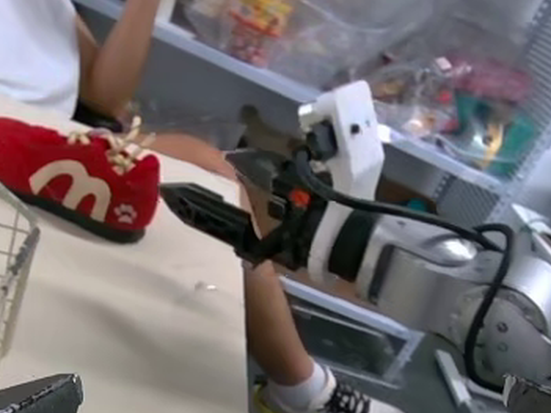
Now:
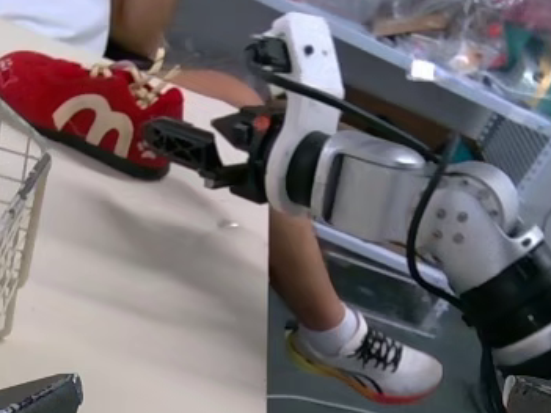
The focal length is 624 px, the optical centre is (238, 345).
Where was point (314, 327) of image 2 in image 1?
[283, 382]
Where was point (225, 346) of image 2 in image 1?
[206, 410]
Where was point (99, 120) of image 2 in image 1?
[76, 185]
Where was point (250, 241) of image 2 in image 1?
[227, 302]
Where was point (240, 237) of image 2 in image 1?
[218, 300]
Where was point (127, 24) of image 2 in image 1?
[96, 87]
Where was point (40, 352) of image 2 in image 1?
out of view
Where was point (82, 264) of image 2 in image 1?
[61, 329]
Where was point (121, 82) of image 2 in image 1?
[98, 149]
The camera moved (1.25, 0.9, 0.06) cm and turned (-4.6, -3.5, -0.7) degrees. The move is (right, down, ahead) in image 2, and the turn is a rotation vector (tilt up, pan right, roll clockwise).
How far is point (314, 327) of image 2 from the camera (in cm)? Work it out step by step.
Match in image 1: (283, 382)
Lens distortion: small
With the camera's turn undone = (283, 382) rotated by (4.6, 3.5, 0.7) degrees = (321, 333)
Disparity in x = 321 - 314 = 7 px, too small to triangulate
Estimated depth ~ 104.9 cm
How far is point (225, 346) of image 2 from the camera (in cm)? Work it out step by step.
Match in image 1: (206, 410)
Lens distortion: small
With the camera's turn undone = (206, 410) rotated by (4.6, 3.5, 0.7) degrees = (244, 359)
Disparity in x = 244 - 225 = 19 px
Pixels from centre = 244 - 238 = 6 px
Depth = (focal length * move right - pixels from centre * move ahead) / disparity = (624 * 1.25 - 6 * 0.06) / 19 = (780 - 0.36) / 19 = 779.64 / 19 = 41.0 cm
